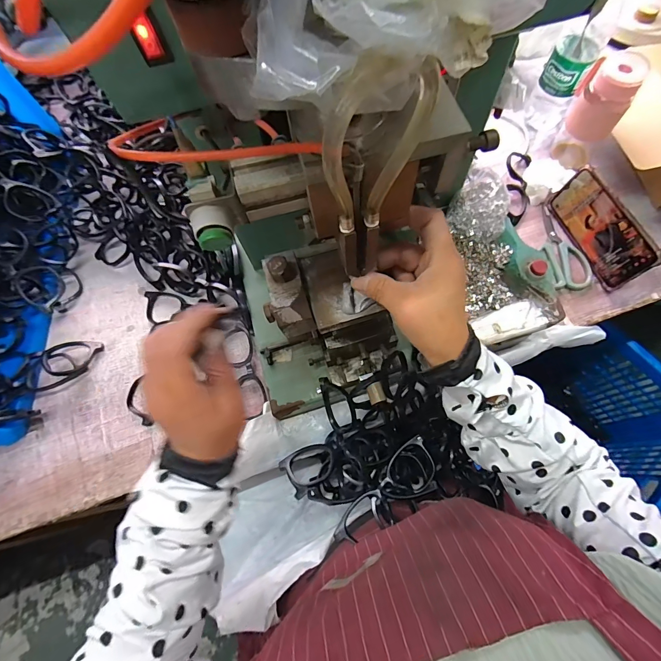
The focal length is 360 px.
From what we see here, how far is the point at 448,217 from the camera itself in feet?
1.469

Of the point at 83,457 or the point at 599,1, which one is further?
the point at 83,457

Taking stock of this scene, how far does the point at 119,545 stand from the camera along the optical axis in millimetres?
292

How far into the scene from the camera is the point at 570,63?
1.638 feet

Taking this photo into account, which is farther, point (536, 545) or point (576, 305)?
point (576, 305)

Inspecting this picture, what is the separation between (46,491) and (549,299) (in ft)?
2.087

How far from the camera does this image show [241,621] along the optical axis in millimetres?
396

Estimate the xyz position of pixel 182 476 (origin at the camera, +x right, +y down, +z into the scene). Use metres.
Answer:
(-0.107, 0.106, 0.279)

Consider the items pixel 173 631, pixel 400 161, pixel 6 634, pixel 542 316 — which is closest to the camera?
pixel 400 161

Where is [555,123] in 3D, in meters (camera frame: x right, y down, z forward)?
(0.401, -0.369, 0.597)

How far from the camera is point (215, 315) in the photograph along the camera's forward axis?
24.7cm

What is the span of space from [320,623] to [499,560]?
128 millimetres

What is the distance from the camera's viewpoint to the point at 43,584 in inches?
44.00

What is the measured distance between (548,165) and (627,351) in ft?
1.786

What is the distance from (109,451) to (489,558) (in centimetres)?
43.5

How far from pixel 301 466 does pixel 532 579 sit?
14.01 inches

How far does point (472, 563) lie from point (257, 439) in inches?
10.33

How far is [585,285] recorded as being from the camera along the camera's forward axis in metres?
0.485

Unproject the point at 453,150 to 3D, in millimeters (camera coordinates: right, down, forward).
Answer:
(70, -101, 193)

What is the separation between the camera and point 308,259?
327 millimetres

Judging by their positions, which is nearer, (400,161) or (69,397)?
(400,161)

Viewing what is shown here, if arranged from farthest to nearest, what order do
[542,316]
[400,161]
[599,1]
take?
[542,316], [599,1], [400,161]

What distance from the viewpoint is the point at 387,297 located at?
0.265 metres
